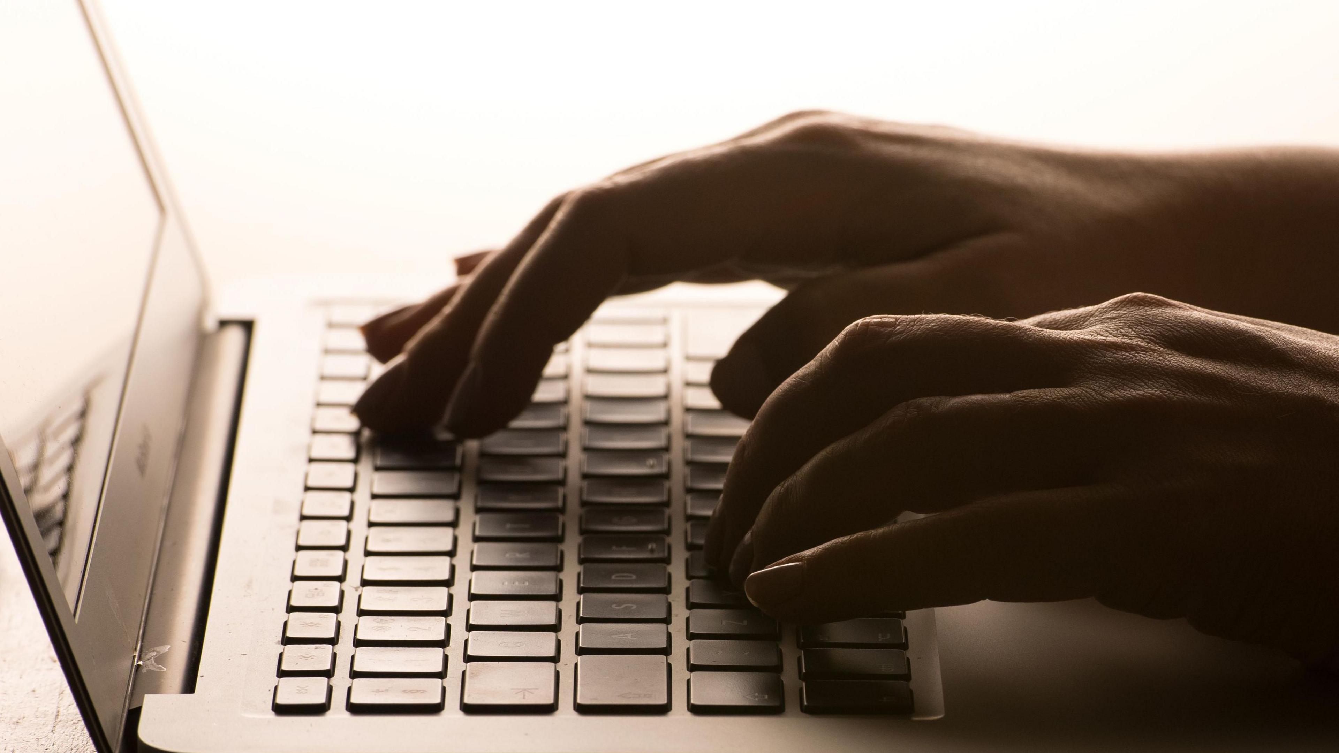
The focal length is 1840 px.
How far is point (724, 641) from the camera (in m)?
0.30
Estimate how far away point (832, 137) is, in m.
0.35
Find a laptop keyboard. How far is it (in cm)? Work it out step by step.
Pixel: (529, 543)
Edges: (304, 522), (899, 618)
Apparent size = √((899 - 304)² + (618 - 522)²) = 603 px
Physical size ≈ 10.4 cm
Depth = focal length · physical size / apparent size = 1840 · 10.4 / 603 = 31.7 cm
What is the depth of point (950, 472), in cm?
29.1
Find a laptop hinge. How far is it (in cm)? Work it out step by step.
Pixel: (192, 522)
Edges: (133, 714), (232, 323)
Apparent size = √((232 - 133)² + (714 - 323)²) = 403 px
Physical size ≈ 7.2 cm
Depth = focal length · physical size / apparent size = 1840 · 7.2 / 403 = 32.9 cm
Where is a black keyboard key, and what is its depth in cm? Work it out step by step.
Pixel: (853, 663)
Edges: (800, 663), (909, 666)
Apparent size = √((909 - 800)² + (666 - 663)²) = 109 px
Physical size ≈ 1.8 cm
Depth = focal length · physical size / apparent size = 1840 · 1.8 / 109 = 30.4 cm
